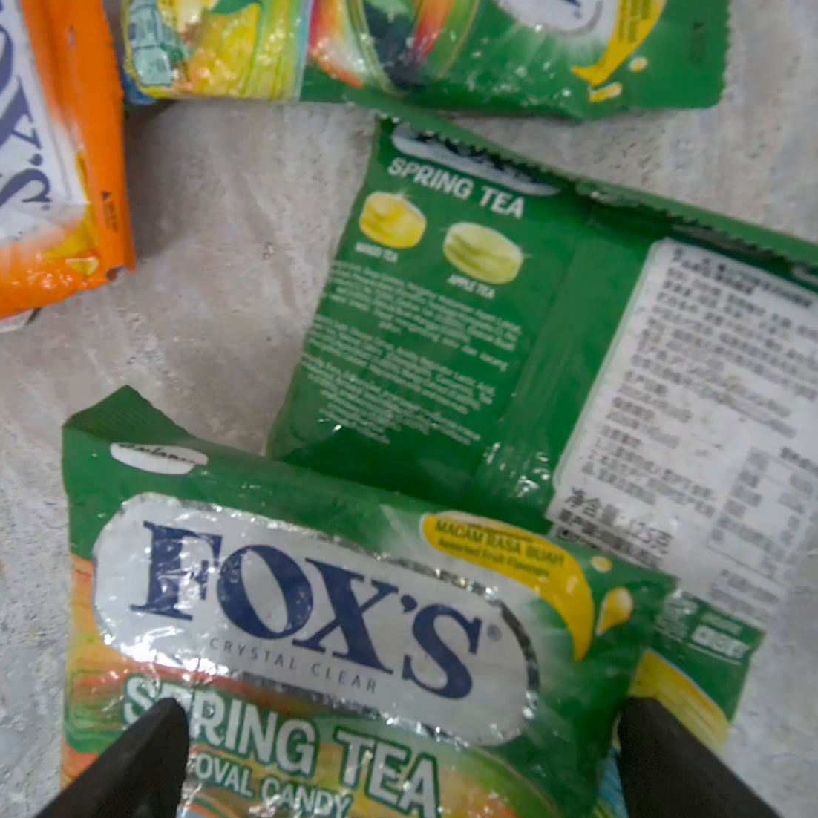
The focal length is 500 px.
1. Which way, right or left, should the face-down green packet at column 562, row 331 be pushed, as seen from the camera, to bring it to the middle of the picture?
Left.
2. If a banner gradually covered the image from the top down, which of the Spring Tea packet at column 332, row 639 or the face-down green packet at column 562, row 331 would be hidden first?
The face-down green packet.
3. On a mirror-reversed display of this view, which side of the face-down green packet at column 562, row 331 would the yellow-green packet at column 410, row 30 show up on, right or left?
Right.
